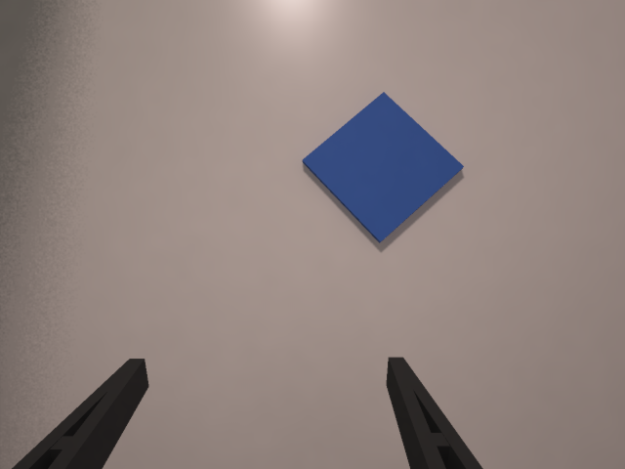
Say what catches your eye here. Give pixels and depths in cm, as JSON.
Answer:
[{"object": "tile", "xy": [382, 166], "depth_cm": 18.0}]

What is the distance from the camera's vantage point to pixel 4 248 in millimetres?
182

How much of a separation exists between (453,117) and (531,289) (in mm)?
93

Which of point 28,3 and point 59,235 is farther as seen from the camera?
point 28,3

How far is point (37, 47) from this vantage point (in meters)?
0.21

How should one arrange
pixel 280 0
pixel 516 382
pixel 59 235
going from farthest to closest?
pixel 280 0 > pixel 59 235 > pixel 516 382

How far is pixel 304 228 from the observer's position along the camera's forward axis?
178mm

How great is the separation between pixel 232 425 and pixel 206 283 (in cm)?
6.4

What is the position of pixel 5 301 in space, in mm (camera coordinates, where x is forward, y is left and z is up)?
(176, 149, -32)

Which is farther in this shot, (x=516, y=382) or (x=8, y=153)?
(x=8, y=153)

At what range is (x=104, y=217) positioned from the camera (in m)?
0.18

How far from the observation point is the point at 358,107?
0.627ft

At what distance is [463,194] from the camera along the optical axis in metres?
0.18

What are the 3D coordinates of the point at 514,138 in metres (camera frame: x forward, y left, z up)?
(0.184, -0.102, 0.049)

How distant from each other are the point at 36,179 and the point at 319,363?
17.4cm

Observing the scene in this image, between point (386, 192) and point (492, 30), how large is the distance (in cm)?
11.3

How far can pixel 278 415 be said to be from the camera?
0.523ft

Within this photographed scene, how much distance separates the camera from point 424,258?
0.564 feet
